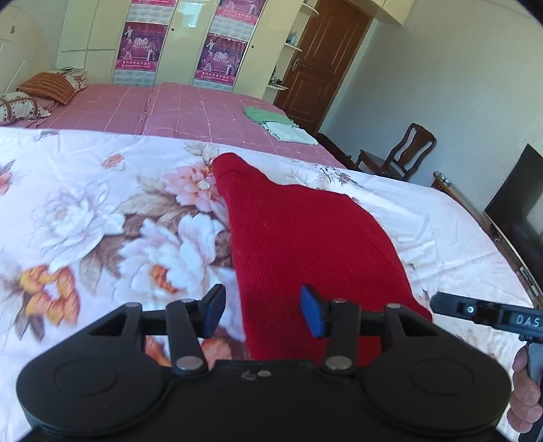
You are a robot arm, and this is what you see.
wooden chair position in the image: [400, 156]
the brown door depth value: 261 cm.
pixel of the floral white sheet: [101, 211]
